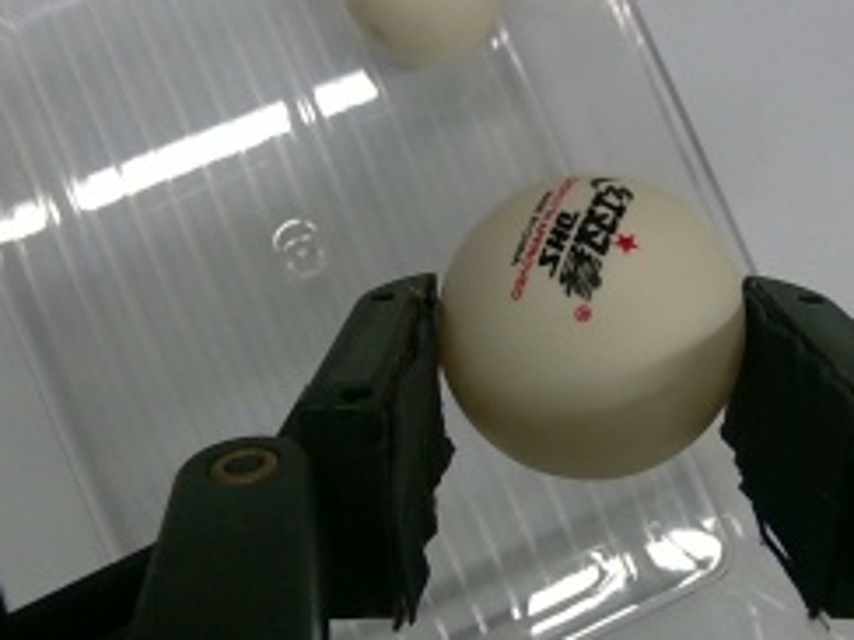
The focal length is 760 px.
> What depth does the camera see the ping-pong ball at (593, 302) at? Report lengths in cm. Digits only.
9.0
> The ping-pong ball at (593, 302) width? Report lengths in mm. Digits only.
39
